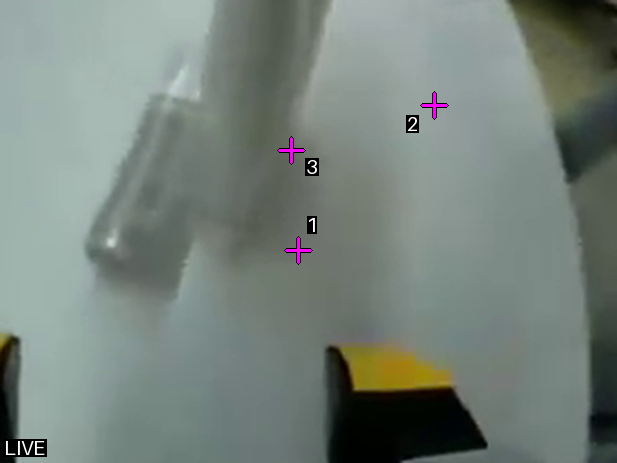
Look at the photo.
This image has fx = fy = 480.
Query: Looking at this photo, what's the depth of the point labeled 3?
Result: About 24.9 centimeters from the camera.
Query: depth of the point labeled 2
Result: 29.4 centimeters from the camera.
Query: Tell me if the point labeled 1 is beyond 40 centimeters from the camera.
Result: no
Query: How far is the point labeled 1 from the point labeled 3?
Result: It comes to 5.7 centimeters.
